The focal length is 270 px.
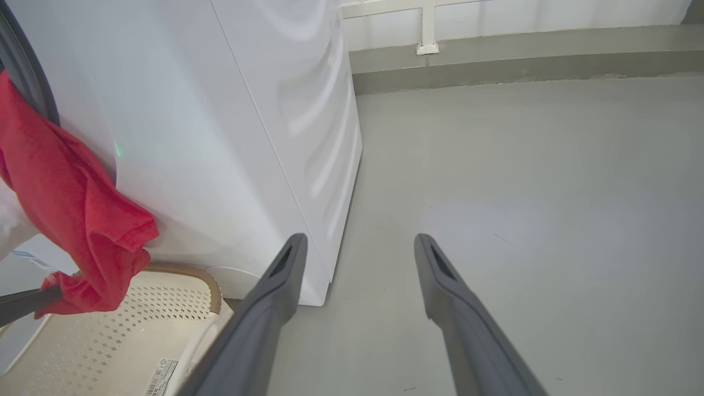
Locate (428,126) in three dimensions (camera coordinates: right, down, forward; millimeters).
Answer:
(201, -183, 711)

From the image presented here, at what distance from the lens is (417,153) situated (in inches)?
25.32

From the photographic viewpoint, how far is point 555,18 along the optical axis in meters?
0.878

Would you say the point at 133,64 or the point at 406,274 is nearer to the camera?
the point at 133,64

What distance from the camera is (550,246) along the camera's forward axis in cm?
41.9

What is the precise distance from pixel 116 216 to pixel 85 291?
0.288ft

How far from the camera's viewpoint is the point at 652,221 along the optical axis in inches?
16.25

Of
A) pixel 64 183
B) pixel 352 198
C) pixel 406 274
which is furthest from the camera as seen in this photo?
pixel 352 198

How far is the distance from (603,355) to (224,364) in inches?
17.43

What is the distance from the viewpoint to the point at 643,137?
1.777ft

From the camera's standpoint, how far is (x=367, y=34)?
94.8 centimetres

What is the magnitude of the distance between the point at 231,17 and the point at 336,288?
14.76 inches

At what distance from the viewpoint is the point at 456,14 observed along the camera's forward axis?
92.0cm

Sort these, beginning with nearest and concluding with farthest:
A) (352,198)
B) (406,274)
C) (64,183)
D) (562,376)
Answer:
(64,183) < (562,376) < (406,274) < (352,198)

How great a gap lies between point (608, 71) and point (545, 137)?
38.8 cm

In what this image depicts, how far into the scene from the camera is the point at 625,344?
310 millimetres

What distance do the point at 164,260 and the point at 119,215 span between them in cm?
13.7

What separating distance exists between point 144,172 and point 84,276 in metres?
0.132

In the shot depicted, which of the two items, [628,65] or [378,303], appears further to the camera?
[628,65]

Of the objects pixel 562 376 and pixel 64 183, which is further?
pixel 562 376

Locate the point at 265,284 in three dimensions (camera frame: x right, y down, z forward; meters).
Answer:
(-0.024, 0.025, 0.077)

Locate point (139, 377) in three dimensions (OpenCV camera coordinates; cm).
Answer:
(-31.2, 26.8, 37.9)

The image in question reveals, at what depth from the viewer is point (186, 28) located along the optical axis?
152 millimetres
